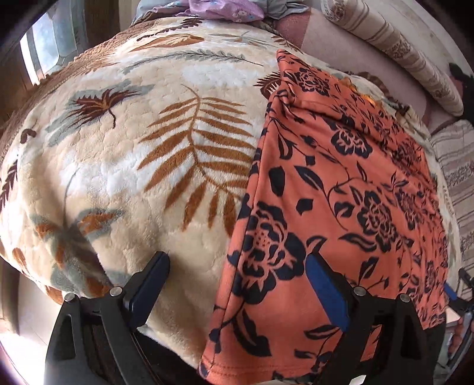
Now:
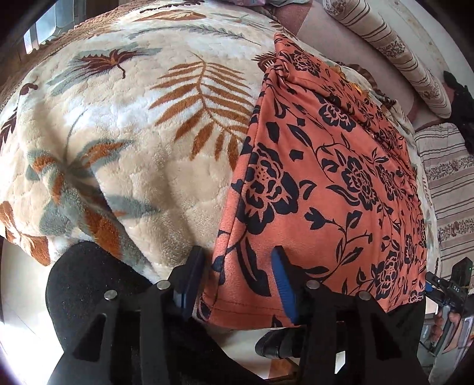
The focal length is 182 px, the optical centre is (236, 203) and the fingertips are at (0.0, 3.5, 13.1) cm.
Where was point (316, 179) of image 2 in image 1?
[327, 232]
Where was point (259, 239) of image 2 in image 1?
[258, 308]
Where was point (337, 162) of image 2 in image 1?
[352, 202]
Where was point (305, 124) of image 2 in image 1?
[315, 162]
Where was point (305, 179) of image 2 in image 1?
[313, 235]
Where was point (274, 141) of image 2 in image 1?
[278, 194]
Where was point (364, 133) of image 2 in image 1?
[382, 155]
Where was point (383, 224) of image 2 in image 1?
[402, 261]
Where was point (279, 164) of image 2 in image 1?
[283, 224]
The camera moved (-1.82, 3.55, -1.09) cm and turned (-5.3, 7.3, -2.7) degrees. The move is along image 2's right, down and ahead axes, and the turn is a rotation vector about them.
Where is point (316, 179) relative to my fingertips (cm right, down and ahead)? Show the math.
In image 1: (327, 232)
Lens distortion: too large to triangulate
Depth by eye: about 15.6 cm
Right of the camera: about 7.5 cm
Down from the camera: about -2.3 cm
Offset = (right, down, depth) - fingertips = (7.5, -2.3, 15.6) - (0.0, 3.5, 13.1) = (7.5, -5.8, 2.5) cm
Would closing now pinch that exact spot? no
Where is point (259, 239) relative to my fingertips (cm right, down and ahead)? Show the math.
In image 1: (258, 308)
Lens distortion: too large to triangulate
Depth by eye: about 12.5 cm
Right of the camera = (x - centre x) * depth / focal length = (259 - 236) * 12.5 / 182 = 1.6 cm
Down from the camera = (y - centre y) * depth / focal length = (239 - 203) * 12.5 / 182 = 2.5 cm
Offset = (right, down, depth) - fingertips = (1.6, 2.5, 12.5) - (0.0, 3.5, 13.1) = (1.6, -1.0, -0.6) cm
Would closing now pinch that exact spot? maybe
